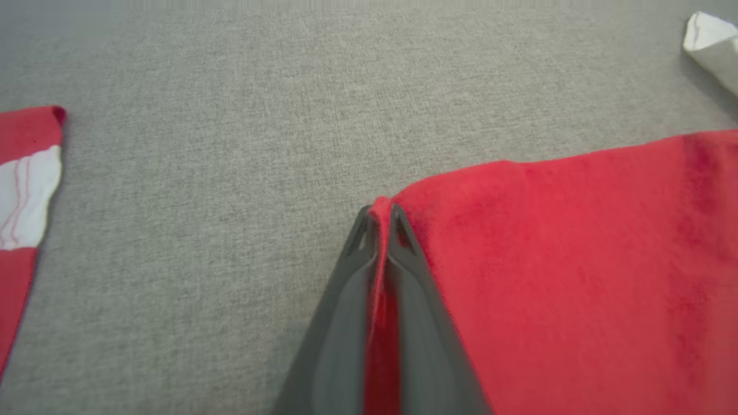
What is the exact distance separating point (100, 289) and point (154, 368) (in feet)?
0.115

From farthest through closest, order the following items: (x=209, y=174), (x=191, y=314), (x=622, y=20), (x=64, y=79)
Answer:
(x=622, y=20), (x=64, y=79), (x=209, y=174), (x=191, y=314)

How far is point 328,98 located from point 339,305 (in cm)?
10.1

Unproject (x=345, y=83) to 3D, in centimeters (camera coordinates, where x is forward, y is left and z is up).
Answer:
(13.9, 1.2, 5.7)

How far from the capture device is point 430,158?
0.397 ft

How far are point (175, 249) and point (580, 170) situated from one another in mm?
164

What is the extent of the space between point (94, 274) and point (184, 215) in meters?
0.035

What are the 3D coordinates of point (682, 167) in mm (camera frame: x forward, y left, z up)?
(120, -141, 13)

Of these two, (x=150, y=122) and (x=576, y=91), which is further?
(x=576, y=91)

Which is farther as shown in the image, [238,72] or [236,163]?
[238,72]

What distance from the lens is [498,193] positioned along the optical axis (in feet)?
0.350

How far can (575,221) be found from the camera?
0.354 ft

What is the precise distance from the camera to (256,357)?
0.086 meters

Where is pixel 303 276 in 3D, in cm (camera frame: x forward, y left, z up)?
(9.7, 2.3, -2.8)

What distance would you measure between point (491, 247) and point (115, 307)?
131 mm

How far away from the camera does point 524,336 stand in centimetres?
8.9

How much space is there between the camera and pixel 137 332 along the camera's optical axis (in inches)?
3.44

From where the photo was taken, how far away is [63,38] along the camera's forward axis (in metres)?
0.156

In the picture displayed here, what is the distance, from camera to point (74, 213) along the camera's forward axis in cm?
10.3

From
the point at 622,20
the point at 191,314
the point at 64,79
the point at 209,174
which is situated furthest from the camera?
the point at 622,20

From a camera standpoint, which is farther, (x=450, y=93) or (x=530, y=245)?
(x=450, y=93)

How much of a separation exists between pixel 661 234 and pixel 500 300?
0.251ft

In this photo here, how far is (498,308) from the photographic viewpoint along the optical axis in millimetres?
93
